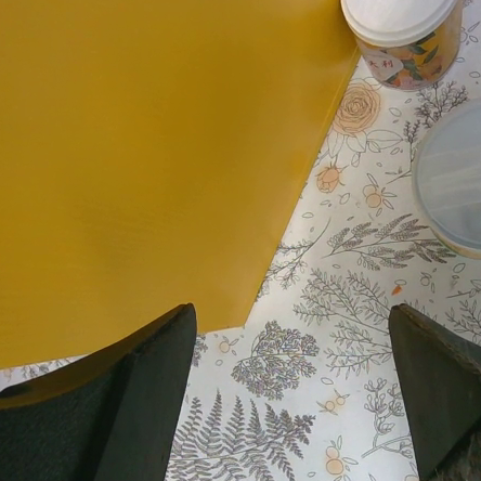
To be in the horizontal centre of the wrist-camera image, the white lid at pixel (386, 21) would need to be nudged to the left.
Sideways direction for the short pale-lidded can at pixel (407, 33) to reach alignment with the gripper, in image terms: left.
